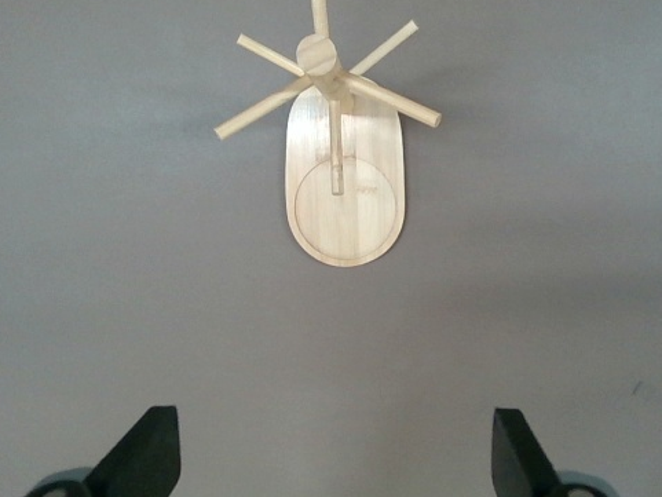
From the viewpoint of this photo, the surface at (110, 103) is 62.9 centimeters away.
The surface at (326, 405) is at a depth of 66.8 centimeters.
As the crow flies, the surface at (392, 238) to the surface at (326, 405) is 22.5 centimeters.
Looking through the camera, the surface at (436, 377) is about 65.1 centimeters away.
The distance between the lens and the surface at (127, 419) is 69.2 centimeters.
In this image, the depth of the surface at (203, 463) is roughly 69.4 centimeters.
The real-world distance between the surface at (203, 463) and the surface at (127, 419) is approximately 11.0 centimeters.
